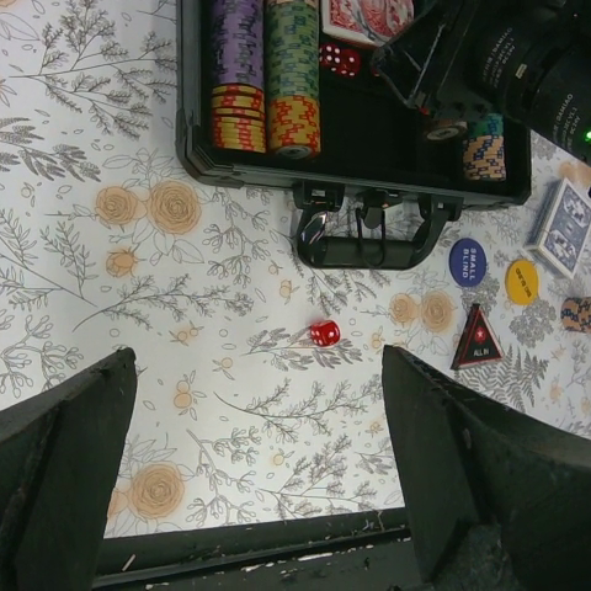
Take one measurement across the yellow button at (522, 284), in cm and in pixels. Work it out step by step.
Physical span ≈ 4.7 cm
Opposite edges: (522, 260), (522, 304)
Span in pixels = 304 − 260 = 44 px
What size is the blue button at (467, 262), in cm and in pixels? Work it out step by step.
Physical span ≈ 4.7 cm
Opposite edges: (467, 238), (467, 286)
Span in pixels = 286 − 238 = 48 px
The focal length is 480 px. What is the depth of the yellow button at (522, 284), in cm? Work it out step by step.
Depth = focal length × physical span ÷ span in pixels = 480 × 4.7 ÷ 44 = 51.3 cm
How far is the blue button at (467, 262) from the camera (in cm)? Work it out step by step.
Depth = focal length × physical span ÷ span in pixels = 480 × 4.7 ÷ 48 = 47.0 cm
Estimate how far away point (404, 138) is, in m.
0.426
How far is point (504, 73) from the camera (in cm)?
27.0
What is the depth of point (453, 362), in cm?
46.1
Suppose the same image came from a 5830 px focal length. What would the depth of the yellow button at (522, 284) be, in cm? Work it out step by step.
Depth = focal length × physical span ÷ span in pixels = 5830 × 4.7 ÷ 44 = 622.8 cm
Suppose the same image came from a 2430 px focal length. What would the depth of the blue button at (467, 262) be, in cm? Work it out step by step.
Depth = focal length × physical span ÷ span in pixels = 2430 × 4.7 ÷ 48 = 237.9 cm
